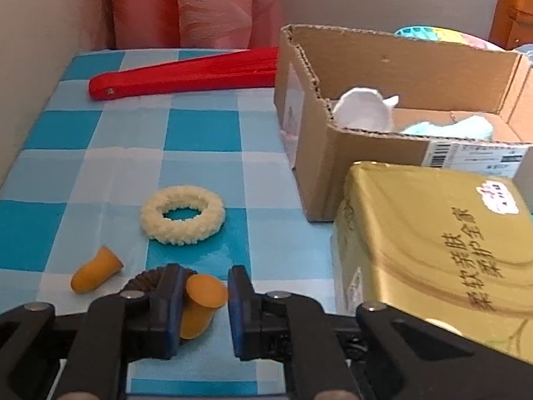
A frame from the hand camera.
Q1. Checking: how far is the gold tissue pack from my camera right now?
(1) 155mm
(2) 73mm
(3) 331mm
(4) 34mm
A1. 1

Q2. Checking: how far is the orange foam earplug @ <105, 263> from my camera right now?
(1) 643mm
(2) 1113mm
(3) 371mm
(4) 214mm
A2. 4

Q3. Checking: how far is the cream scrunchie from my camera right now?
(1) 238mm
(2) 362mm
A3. 1

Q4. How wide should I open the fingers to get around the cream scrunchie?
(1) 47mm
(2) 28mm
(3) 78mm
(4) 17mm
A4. 1

